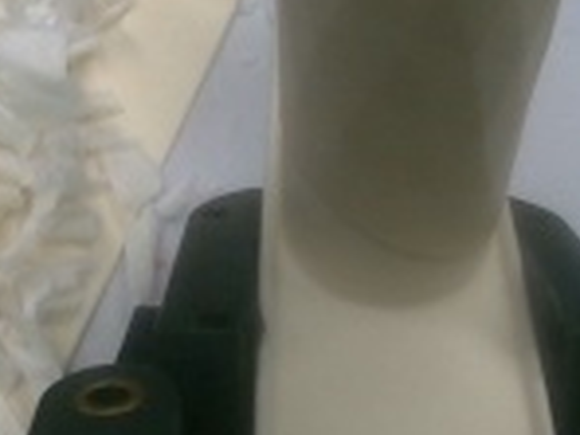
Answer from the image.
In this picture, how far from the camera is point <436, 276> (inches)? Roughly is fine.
Its depth is about 4 inches.

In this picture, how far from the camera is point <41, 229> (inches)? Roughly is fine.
Its depth is about 8 inches.

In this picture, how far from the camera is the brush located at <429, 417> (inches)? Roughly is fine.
Its depth is about 3 inches.

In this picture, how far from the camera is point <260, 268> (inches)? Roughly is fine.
Its depth is about 4 inches.

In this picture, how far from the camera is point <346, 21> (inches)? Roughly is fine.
Its depth is about 3 inches.

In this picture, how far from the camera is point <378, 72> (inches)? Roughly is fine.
Its depth is about 3 inches.

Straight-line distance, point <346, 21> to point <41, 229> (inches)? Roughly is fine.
Approximately 5 inches.

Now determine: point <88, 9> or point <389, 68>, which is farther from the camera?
Looks like point <88, 9>.

